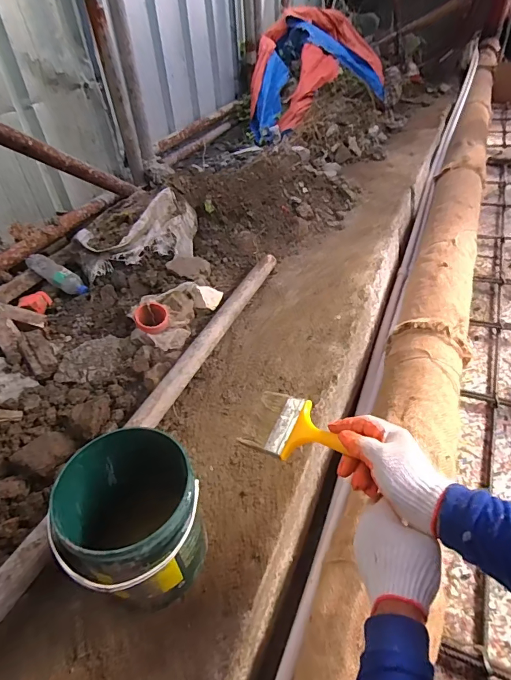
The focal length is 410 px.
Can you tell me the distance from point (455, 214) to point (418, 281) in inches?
15.97

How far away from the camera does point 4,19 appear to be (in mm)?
1035

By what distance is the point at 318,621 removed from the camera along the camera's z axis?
606mm

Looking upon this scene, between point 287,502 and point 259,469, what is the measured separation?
78 mm

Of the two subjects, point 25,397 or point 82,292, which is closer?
point 25,397

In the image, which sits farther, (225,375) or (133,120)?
(133,120)

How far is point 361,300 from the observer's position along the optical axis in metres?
1.106

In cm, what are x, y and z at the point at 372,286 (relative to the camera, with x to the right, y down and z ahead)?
(32.8, -14.9, 115.4)

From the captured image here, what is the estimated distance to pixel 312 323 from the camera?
105.5cm

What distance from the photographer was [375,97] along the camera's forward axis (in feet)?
6.810

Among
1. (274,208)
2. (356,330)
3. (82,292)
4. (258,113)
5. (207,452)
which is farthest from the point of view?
(258,113)

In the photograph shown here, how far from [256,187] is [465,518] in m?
1.211

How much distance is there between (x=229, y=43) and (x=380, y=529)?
2.171m

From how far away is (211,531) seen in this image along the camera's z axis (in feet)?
2.186

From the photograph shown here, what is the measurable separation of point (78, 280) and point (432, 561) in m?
1.060

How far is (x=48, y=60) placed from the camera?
1.163 meters

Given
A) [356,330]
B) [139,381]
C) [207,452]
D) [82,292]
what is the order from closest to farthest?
[207,452]
[139,381]
[356,330]
[82,292]

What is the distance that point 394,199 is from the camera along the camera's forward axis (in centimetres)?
154.8

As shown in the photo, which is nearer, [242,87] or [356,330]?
[356,330]

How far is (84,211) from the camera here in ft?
4.462

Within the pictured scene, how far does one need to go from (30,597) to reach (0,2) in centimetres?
131.4

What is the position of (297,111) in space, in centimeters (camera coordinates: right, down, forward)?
(19.4, -105.1, 188.5)

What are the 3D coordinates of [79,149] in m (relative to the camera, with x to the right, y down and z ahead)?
(-0.572, -0.621, 1.333)
